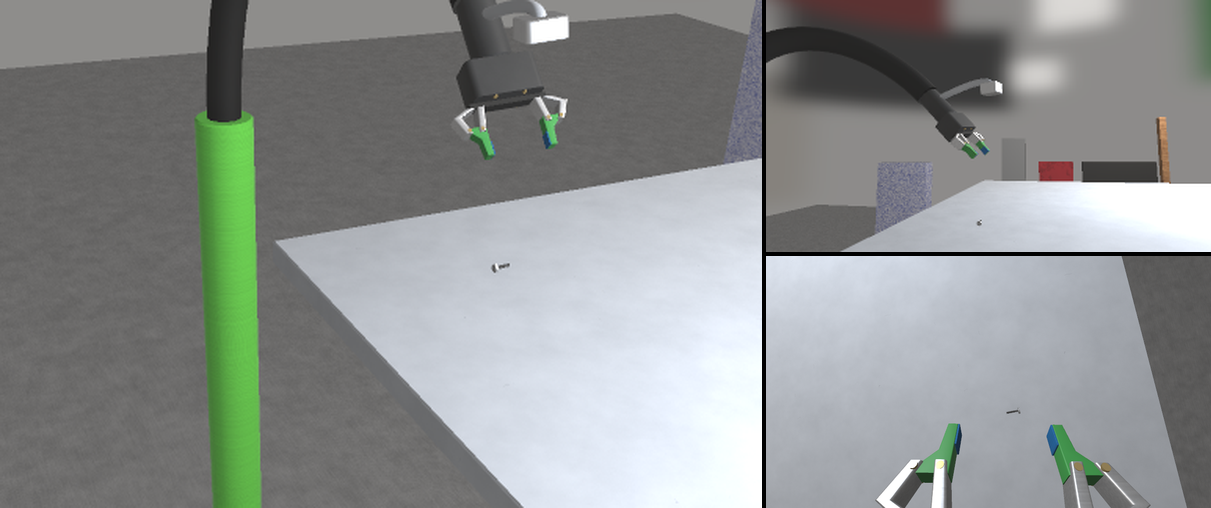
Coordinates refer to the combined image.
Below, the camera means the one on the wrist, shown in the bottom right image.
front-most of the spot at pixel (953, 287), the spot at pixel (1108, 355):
The spot at pixel (1108, 355)
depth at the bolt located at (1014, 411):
10 inches
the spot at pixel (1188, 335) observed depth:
42 inches
